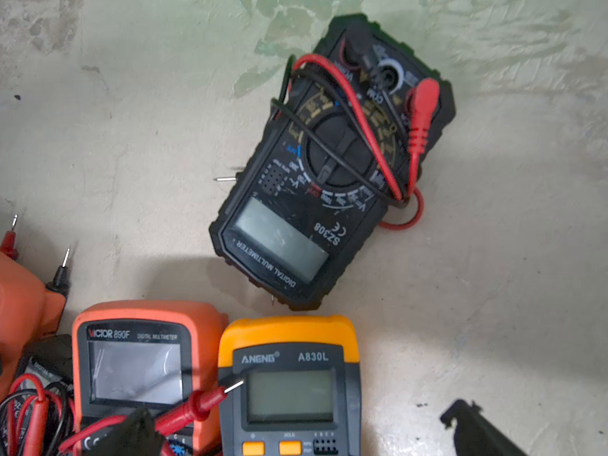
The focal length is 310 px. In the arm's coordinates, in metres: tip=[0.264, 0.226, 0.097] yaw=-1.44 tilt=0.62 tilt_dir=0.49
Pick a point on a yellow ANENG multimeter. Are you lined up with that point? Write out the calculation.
Yellow ANENG multimeter: pixel (290, 398)
Where the gripper would land if lowered vertically: (331, 381)
Gap right in the picture ≈ -0.019 m
Gap up in the picture ≈ -0.009 m
Picture right, in the arm's axes = (cos(yaw), sin(yaw)) = (cos(-1.44), sin(-1.44)) = (0.130, -0.991)
Picture up, in the arm's axes = (-sin(yaw), cos(yaw)) = (0.991, 0.130)
Move = gap right × picture right + gap up × picture up = -0.019 × (0.130, -0.991) + (-0.009) × (0.991, 0.130) = (-0.011, 0.018) m
New position = tip + move = (0.264, 0.226) + (-0.011, 0.018) = (0.253, 0.244) m
Distance to move = √((-0.011)² + 0.018²) = 0.021 m
Lined up (within 0.02 m)? 0.021 ≥ 0.02, so no
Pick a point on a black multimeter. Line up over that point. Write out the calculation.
Black multimeter: pixel (332, 170)
Where the gripper would land if lowered vertically: (331, 381)
Gap right in the picture ≈ 0.004 m
Gap up in the picture ≈ 0.089 m
Picture right, in the arm's axes = (cos(yaw), sin(yaw)) = (cos(-1.44), sin(-1.44)) = (0.130, -0.991)
Picture up, in the arm's axes = (-sin(yaw), cos(yaw)) = (0.991, 0.130)
Move = gap right × picture right + gap up × picture up = 0.004 × (0.130, -0.991) + 0.089 × (0.991, 0.130) = (0.089, 0.008) m
New position = tip + move = (0.264, 0.226) + (0.089, 0.008) = (0.353, 0.234) m
Distance to move = √(0.089² + 0.008²) = 0.089 m
Lined up before the move (within 0.02 m)? 0.089 ≥ 0.02, so no
